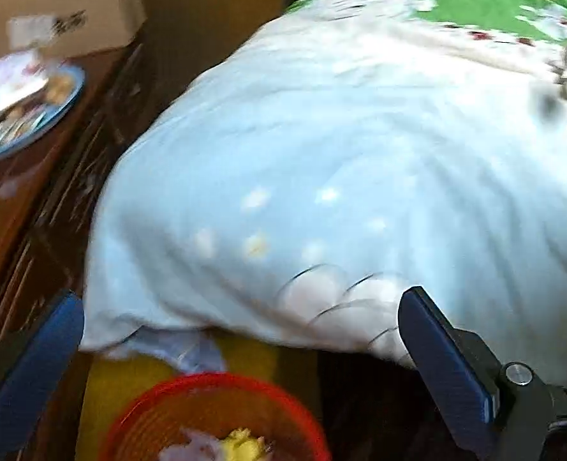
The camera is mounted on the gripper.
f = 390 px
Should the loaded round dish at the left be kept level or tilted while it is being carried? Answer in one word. Level
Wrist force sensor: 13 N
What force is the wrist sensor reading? The wrist force sensor reads 13 N.
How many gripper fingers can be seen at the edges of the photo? There are two gripper fingers.
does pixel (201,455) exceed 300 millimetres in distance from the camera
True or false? true
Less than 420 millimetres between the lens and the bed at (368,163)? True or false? true
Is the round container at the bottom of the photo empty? No, there are some things inside it.
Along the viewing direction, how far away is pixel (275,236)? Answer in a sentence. The camera depth at pixel (275,236) is 246 millimetres.
